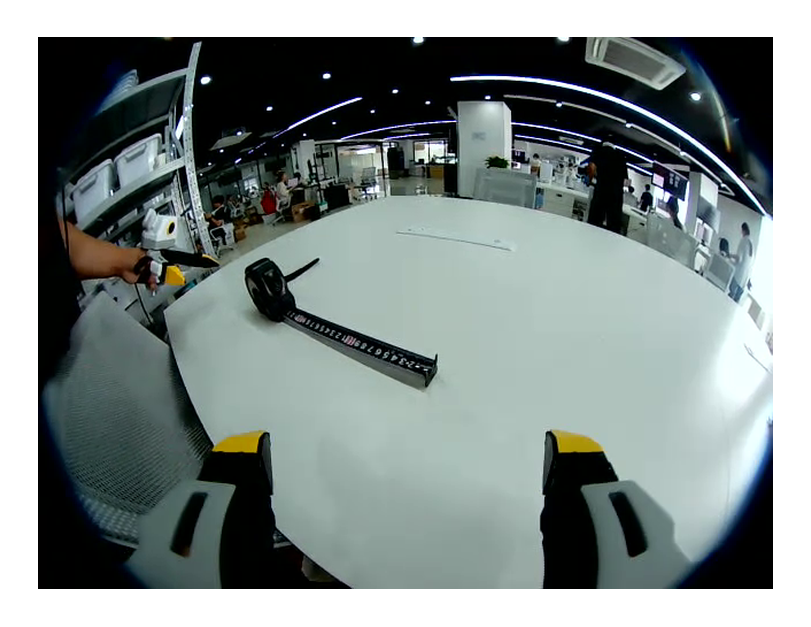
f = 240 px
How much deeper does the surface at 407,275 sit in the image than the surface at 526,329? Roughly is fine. The camera's distance to the surface at 407,275 is greater than its distance to the surface at 526,329 by 13 cm.
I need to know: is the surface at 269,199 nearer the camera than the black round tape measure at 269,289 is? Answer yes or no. no
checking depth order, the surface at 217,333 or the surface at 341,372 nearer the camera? Looking at the surface at 217,333 and the surface at 341,372, the camera sits closer to the surface at 341,372.
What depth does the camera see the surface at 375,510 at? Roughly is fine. Seen from the camera, the surface at 375,510 lies at a depth of 13 cm.
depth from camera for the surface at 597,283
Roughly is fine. Relative to the camera, the surface at 597,283 sits at a depth of 37 cm.
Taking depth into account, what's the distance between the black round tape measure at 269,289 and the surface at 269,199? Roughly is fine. The 3D distance between the black round tape measure at 269,289 and the surface at 269,199 comes to 513 cm.
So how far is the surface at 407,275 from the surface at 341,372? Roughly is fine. Straight-line distance, the surface at 407,275 to the surface at 341,372: 22 cm.
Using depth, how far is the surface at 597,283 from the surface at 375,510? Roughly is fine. As the crow flies, the surface at 597,283 to the surface at 375,510 is 50 cm.
